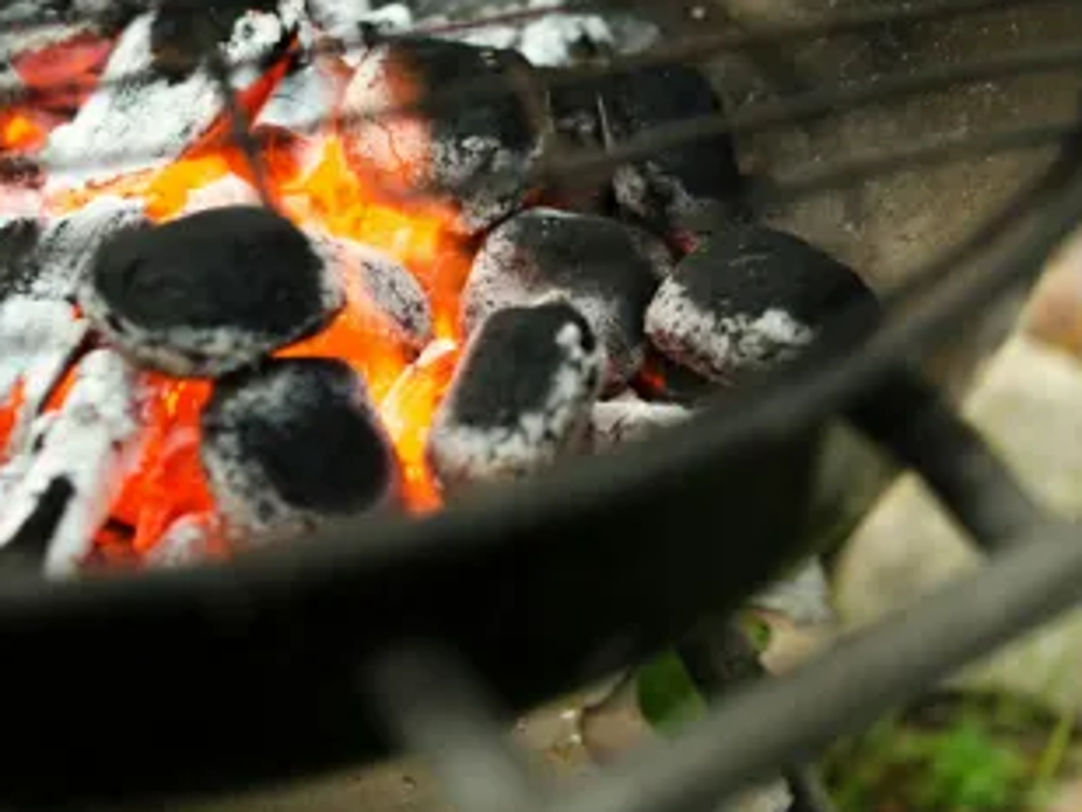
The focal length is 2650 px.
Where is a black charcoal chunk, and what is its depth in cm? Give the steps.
Pixel: (211, 292)
Endpoints: (82, 299), (341, 281)
Apparent size = √((341 - 82)² + (299 - 281)²) = 260 px
Physical size ≈ 5.7 cm
Depth = focal length · physical size / apparent size = 2650 · 5.7 / 260 = 58.1 cm
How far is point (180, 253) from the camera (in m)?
0.580
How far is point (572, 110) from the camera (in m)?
0.724
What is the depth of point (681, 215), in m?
0.693
